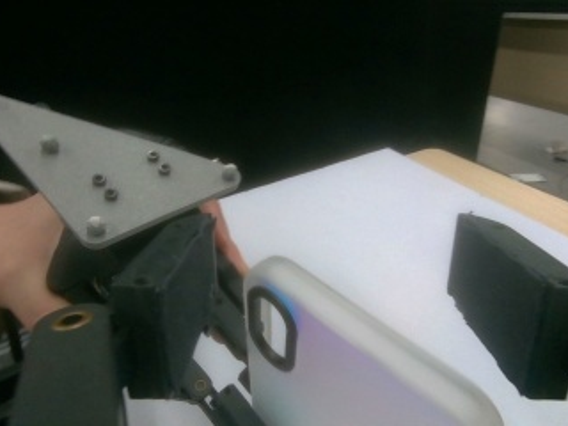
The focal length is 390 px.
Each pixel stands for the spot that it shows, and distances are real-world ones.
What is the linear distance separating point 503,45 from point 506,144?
637mm

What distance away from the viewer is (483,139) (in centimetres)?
218.7

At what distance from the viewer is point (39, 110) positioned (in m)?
0.14

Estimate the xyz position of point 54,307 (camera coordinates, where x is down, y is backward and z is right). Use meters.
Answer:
(0.039, -0.162, -0.094)

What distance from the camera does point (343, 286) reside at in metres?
0.36

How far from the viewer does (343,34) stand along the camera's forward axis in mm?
1055

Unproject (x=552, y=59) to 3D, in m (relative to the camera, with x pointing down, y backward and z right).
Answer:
(-0.604, -1.464, 1.058)

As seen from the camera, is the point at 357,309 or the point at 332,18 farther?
the point at 332,18

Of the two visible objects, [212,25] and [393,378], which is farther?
[212,25]

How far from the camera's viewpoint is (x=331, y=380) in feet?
0.34

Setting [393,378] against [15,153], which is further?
[15,153]

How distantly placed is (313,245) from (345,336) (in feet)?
1.11

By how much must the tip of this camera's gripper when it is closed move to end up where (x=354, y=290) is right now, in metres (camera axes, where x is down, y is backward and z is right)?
(0.066, -0.248, 0.052)

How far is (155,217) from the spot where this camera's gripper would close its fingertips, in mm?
64

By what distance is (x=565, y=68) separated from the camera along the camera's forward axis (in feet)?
4.70

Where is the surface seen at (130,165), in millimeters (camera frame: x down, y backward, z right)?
(-17, -145, -57)

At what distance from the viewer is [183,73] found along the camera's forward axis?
33.23 inches

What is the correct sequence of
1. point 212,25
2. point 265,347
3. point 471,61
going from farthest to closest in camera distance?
point 471,61 → point 212,25 → point 265,347

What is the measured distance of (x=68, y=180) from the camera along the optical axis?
0.13 meters

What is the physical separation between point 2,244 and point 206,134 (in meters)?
0.78

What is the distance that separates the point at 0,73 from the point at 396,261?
2.256 ft

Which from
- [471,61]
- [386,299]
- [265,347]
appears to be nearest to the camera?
[265,347]

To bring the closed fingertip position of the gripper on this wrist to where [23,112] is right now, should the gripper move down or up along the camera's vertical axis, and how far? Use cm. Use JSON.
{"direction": "up", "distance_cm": 4.3}

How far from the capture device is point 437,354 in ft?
0.94

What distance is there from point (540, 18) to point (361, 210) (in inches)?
57.24

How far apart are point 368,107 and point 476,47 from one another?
42.0 centimetres

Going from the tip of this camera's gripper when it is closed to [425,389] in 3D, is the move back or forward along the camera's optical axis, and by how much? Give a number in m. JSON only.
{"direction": "back", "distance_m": 0.033}
